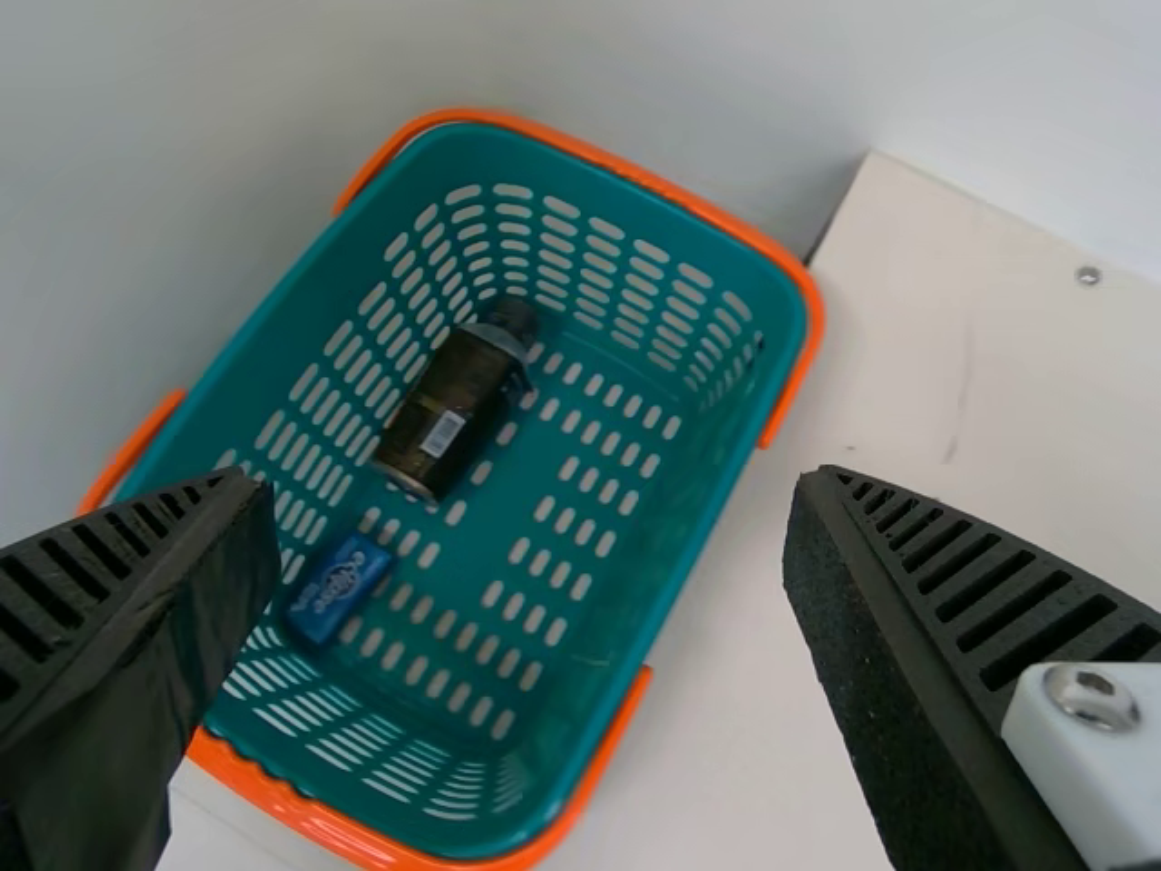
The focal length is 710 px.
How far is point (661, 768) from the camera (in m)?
0.364
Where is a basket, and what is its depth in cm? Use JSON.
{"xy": [445, 739], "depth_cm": 47.7}
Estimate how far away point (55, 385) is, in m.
0.421
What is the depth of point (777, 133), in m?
0.530
